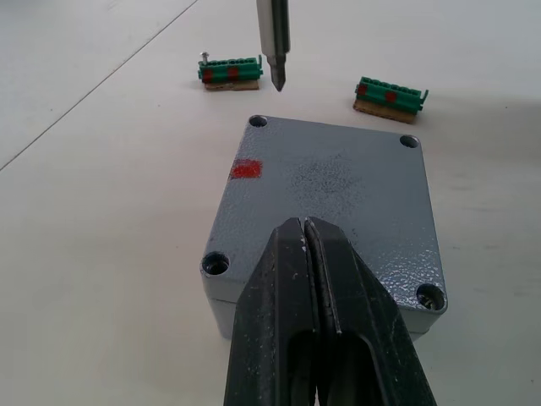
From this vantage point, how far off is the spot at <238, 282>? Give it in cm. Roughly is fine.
It's roughly 9 centimeters from the lens.
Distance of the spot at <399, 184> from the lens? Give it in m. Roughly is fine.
Estimated at 0.12 meters.
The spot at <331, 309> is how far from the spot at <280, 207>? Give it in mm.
Best guess: 56 millimeters.
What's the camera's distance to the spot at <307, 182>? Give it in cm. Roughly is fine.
The spot at <307, 182> sits about 12 centimeters away.
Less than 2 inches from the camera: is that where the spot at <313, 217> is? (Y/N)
N
